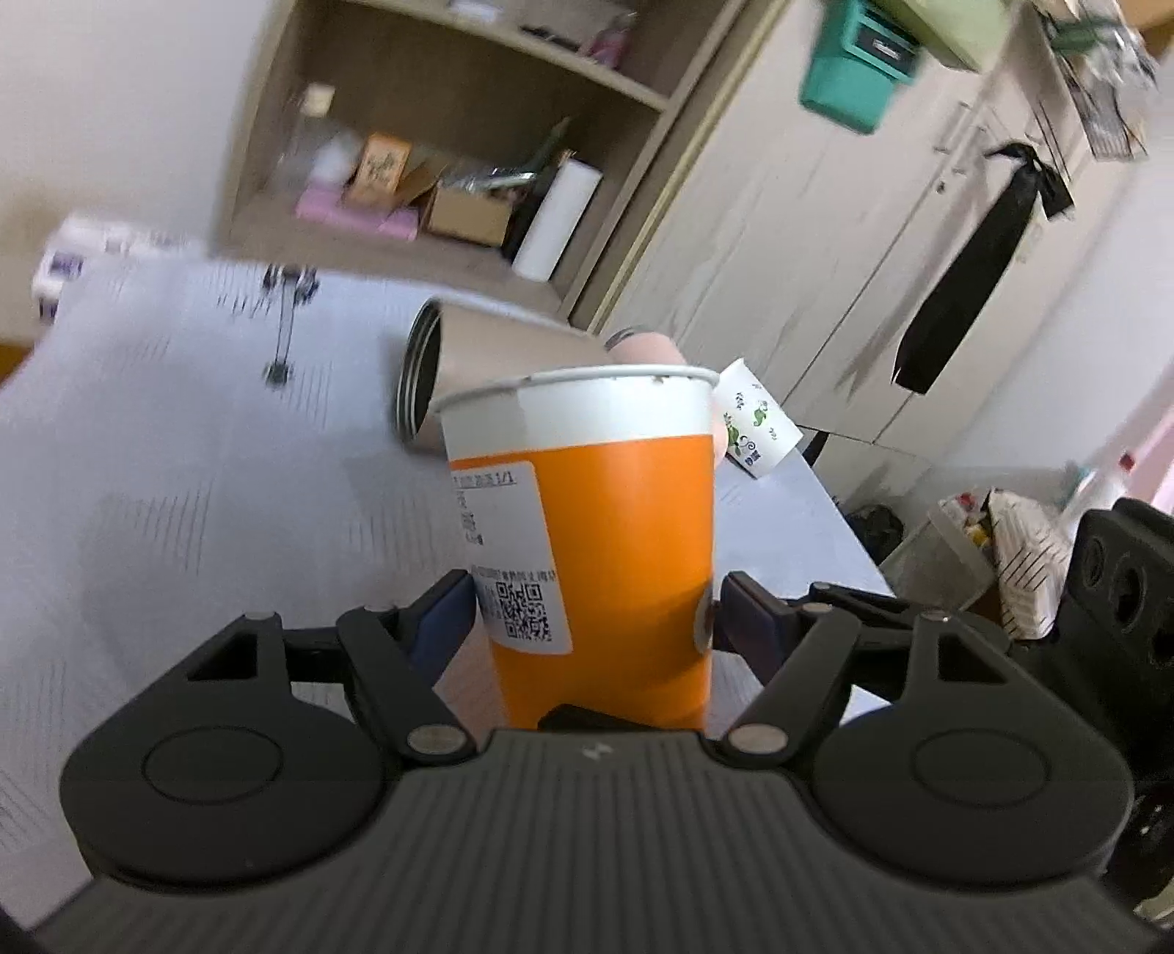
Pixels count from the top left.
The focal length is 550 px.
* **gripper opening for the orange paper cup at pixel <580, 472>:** 6.0 centimeters
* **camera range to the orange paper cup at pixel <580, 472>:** 11.6 centimeters
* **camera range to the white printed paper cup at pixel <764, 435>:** 40.0 centimeters
